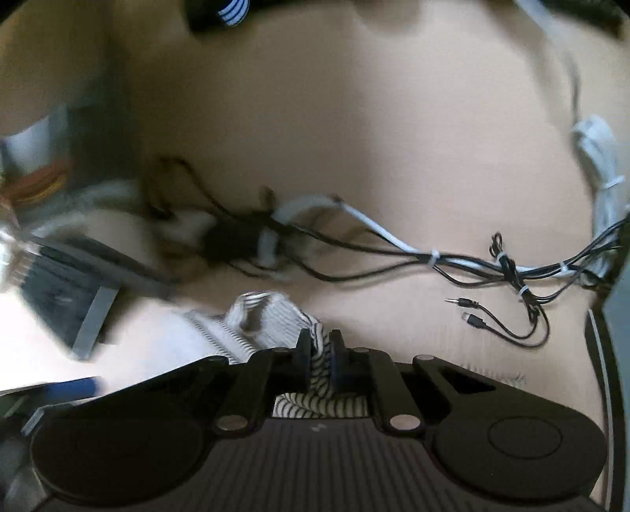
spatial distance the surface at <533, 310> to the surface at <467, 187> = 14 centimetres
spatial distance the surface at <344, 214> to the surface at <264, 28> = 23 centimetres
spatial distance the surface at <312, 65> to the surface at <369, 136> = 10 centimetres
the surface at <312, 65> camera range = 26 centimetres
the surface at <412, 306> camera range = 27 centimetres
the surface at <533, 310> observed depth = 23 centimetres
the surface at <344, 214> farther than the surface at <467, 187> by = 5 centimetres
